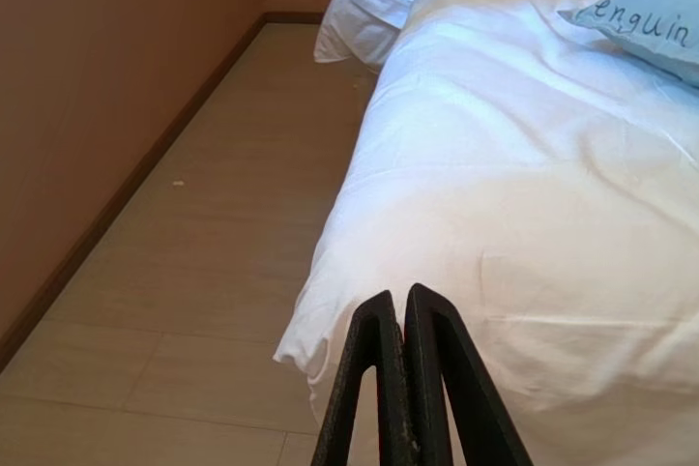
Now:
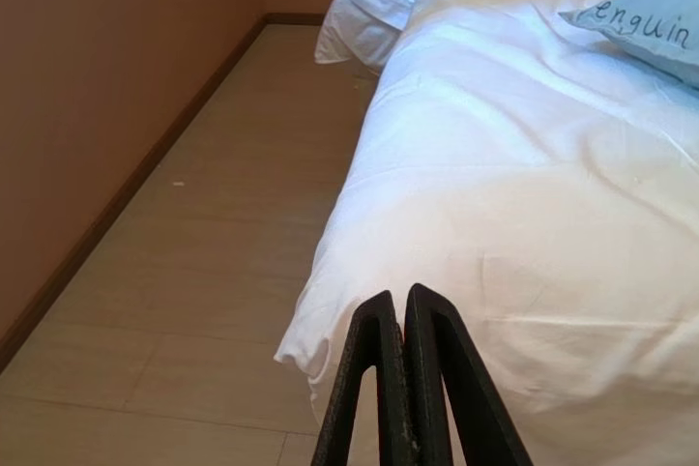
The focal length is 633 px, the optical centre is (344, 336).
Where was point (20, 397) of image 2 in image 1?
[20, 397]
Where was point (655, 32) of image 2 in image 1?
[655, 30]
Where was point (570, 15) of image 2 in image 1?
[570, 14]
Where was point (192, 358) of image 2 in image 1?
[192, 357]
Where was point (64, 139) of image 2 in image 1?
[63, 139]
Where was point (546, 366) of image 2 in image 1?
[546, 366]
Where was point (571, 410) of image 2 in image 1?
[571, 410]
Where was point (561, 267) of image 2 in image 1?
[560, 266]
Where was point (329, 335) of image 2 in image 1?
[328, 335]
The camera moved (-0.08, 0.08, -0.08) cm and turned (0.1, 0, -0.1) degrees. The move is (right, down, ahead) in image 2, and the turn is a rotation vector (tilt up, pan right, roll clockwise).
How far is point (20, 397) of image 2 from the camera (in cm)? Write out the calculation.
In image 1: (20, 397)
Lens distortion: small
Without the rotation = (20, 397) rotated by (-0.1, 0, 0.1) degrees = (20, 398)
Shift in y = 398 - 397 = 1 px, too small to triangulate
Estimated depth: about 112.8 cm
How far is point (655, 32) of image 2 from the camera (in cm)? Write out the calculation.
In image 1: (655, 30)
Lens distortion: small
Without the rotation = (655, 30) rotated by (-0.1, 0, 0.1) degrees = (655, 32)
Shift in x = 655 - 655 = 0 px, too small to triangulate
Estimated depth: about 61.2 cm
